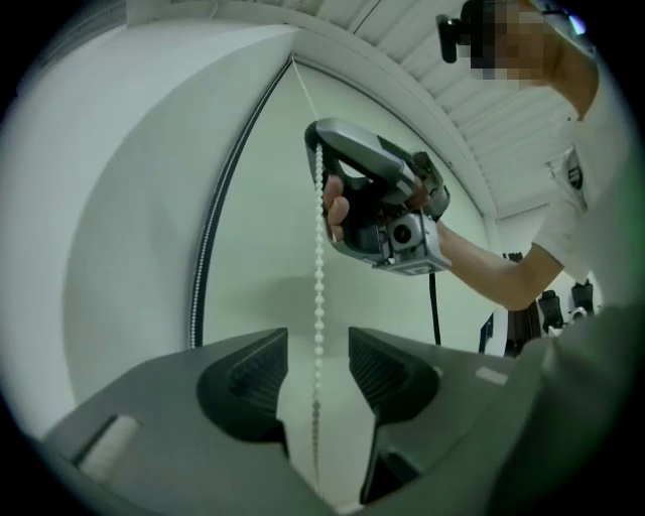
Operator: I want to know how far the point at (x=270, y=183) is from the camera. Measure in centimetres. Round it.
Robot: Close to 28 cm.
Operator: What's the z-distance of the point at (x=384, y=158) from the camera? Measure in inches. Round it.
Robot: I'd say 4 in.
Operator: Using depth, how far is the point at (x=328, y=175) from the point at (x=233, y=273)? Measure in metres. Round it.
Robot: 0.20 m
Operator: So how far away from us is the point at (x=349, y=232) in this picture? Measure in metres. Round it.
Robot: That's 0.15 m.
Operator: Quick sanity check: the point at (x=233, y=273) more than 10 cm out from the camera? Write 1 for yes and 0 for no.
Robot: 1
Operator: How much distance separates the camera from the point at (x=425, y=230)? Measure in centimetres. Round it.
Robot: It's roughly 12 cm from the lens.
